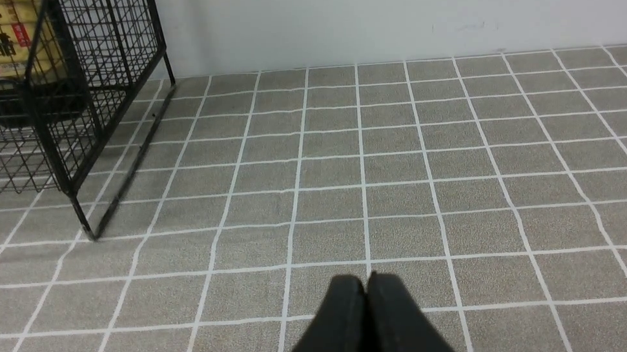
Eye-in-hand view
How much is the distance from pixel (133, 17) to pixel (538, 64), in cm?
38.2 centimeters.

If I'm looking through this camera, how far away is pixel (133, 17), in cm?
53.2 centimeters.

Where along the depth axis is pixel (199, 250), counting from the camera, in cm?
39.3 centimeters.

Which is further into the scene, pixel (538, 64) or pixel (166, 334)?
Pixel (538, 64).

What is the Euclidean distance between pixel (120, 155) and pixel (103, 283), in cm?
15.7 centimeters.

